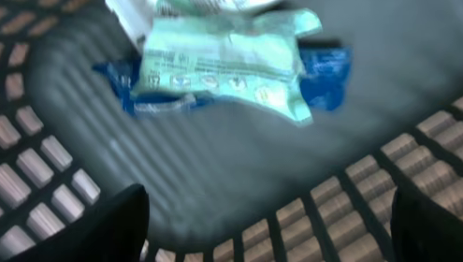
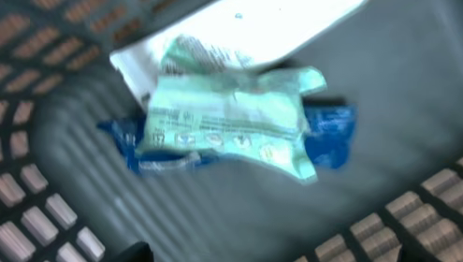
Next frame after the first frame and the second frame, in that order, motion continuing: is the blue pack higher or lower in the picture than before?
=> lower
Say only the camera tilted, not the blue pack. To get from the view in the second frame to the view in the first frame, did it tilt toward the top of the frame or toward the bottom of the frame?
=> toward the bottom of the frame
